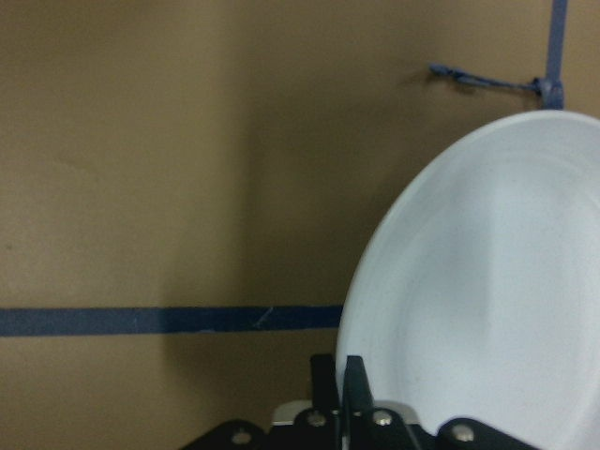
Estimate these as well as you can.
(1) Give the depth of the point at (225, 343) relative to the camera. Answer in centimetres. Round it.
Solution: 17
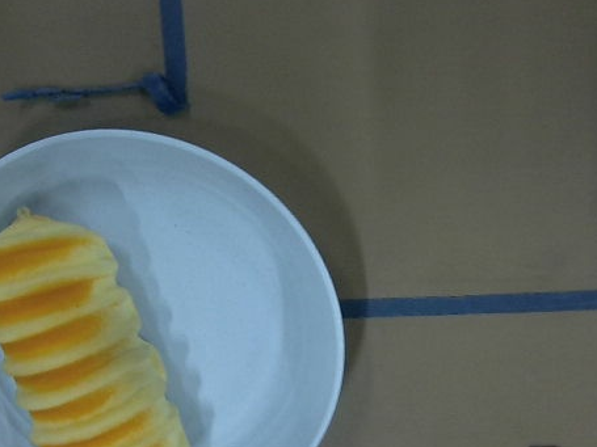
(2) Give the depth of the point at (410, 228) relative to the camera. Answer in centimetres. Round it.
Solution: 29
